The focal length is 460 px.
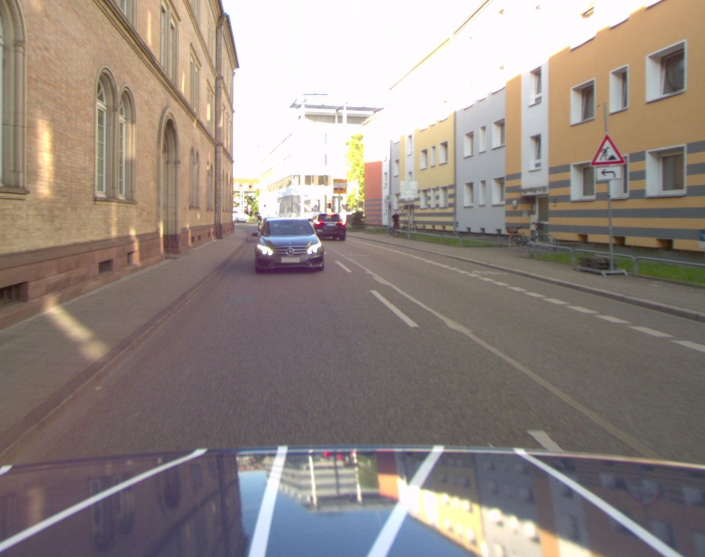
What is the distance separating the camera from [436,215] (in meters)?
31.1

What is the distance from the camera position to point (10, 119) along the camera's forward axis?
534 cm

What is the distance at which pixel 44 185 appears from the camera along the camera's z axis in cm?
628

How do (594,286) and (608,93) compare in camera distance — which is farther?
(608,93)

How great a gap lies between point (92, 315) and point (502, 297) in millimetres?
7757

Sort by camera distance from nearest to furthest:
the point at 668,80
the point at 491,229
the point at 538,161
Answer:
the point at 668,80 → the point at 538,161 → the point at 491,229

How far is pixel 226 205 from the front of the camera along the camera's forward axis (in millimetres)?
30401

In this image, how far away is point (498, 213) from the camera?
23.3 m

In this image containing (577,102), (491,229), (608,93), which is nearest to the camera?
(608,93)

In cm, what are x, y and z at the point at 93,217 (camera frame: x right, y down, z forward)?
(-511, -116, 833)

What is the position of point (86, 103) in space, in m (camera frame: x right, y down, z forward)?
(-4.99, -3.24, 7.62)

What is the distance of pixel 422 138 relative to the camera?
32.6 metres

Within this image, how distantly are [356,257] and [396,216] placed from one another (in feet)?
56.0

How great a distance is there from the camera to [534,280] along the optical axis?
40.9 ft

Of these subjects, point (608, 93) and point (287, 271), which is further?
point (608, 93)

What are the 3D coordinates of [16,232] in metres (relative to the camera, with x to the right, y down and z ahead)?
(-4.61, -0.59, 5.66)

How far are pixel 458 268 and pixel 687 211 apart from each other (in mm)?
5873

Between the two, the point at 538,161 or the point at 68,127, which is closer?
the point at 68,127

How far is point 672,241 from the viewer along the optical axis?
14024 millimetres

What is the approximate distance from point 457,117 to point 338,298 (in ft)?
70.7

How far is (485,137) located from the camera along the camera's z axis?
24607 mm

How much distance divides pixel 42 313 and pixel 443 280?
9028mm

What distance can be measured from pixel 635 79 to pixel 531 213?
24.3 feet
